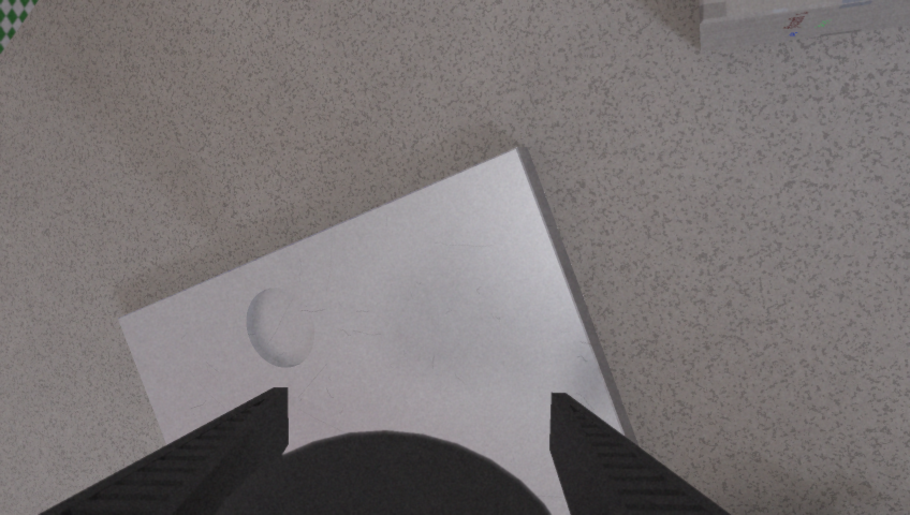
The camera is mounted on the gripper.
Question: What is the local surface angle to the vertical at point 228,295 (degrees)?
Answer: 90 deg

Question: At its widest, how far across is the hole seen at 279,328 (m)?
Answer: 0.029 m

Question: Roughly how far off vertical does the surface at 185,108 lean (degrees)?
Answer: 90 deg

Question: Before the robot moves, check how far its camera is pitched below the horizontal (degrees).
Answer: 67 deg

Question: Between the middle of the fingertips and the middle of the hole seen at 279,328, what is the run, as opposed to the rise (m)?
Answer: 0.068 m

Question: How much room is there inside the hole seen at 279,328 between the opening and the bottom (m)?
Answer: 0.003 m

